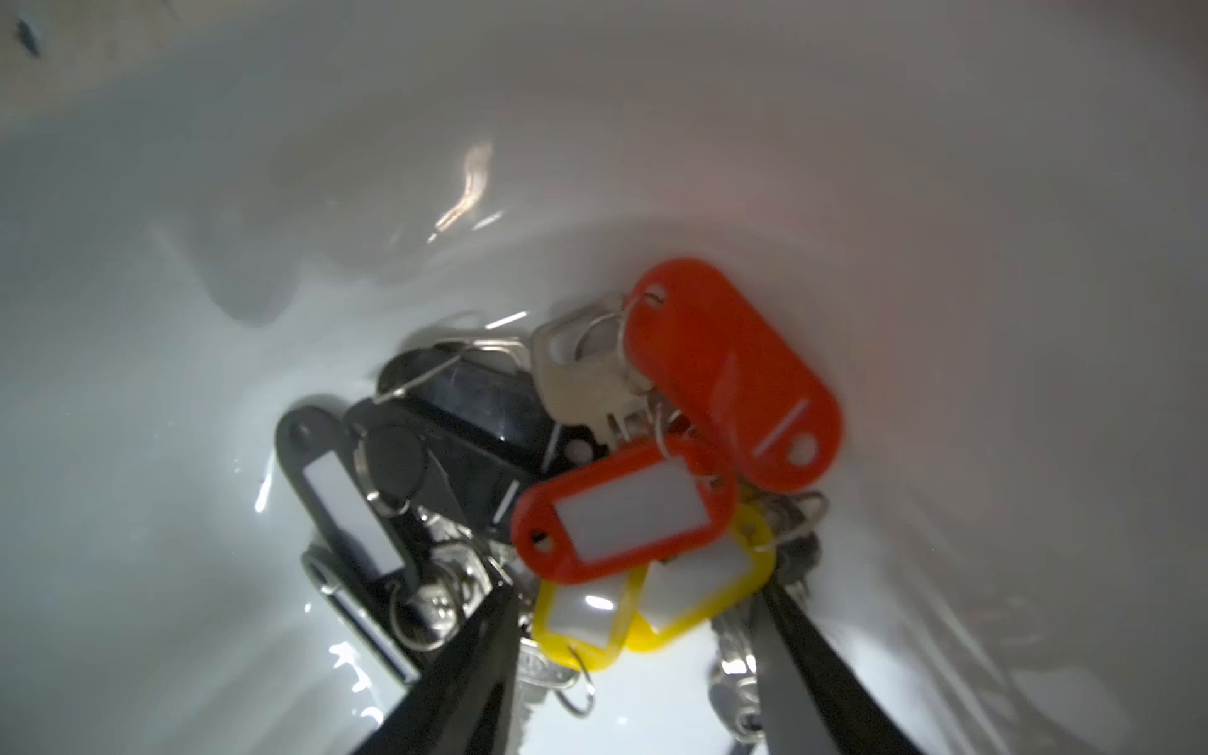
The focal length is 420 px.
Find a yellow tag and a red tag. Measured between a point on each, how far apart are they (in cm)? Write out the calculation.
Yellow tag: pixel (694, 586), depth ≈ 8.2 cm
Red tag: pixel (618, 514), depth ≈ 7.6 cm
Offset in the image plane ≈ 2.1 cm
Depth offset = 8.2 - 7.6 = 0.6 cm
Distance = sqrt(offset in the image plane^2 + depth offset^2) = sqrt(2.1^2 + 0.6^2) = 2.2 cm
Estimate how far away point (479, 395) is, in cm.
8.6
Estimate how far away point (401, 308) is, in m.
0.087
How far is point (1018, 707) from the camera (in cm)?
9.8
